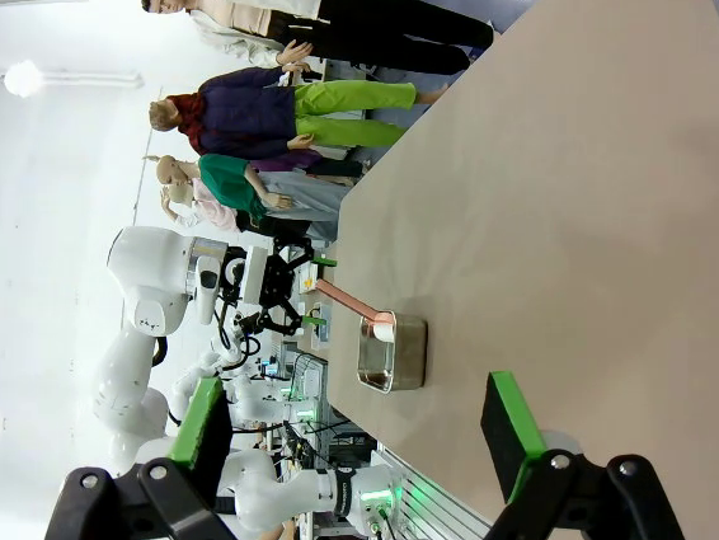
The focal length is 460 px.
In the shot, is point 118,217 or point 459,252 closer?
point 459,252

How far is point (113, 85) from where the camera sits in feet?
13.10

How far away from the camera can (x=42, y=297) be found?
3765 millimetres

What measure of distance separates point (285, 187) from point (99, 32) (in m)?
2.65

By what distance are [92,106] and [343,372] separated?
4.31 meters

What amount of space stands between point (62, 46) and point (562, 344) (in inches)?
189.45

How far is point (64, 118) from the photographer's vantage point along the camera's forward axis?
12.550 feet

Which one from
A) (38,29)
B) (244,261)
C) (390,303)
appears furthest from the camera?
(38,29)

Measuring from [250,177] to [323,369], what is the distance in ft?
4.04

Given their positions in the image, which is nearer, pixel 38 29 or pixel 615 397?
pixel 615 397

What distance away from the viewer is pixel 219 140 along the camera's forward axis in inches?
100.62

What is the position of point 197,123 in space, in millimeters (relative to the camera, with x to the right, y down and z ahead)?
(-949, -851, 2496)

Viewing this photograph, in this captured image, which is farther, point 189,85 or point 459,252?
point 189,85

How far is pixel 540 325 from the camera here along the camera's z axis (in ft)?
1.42

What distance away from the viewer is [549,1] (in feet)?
1.43

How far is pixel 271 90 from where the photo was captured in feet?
8.42

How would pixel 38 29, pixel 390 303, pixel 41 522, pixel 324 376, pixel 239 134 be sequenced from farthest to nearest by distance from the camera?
pixel 41 522, pixel 38 29, pixel 239 134, pixel 324 376, pixel 390 303

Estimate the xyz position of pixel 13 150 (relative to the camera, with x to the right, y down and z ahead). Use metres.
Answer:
(-3.528, -1.199, 3.646)

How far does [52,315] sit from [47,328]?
142 mm

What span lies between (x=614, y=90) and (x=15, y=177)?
501.9 cm

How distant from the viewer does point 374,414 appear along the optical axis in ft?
2.86

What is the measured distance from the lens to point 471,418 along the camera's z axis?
1.753 ft

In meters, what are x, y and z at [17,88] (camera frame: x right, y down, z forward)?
(-3.491, -1.830, 3.505)
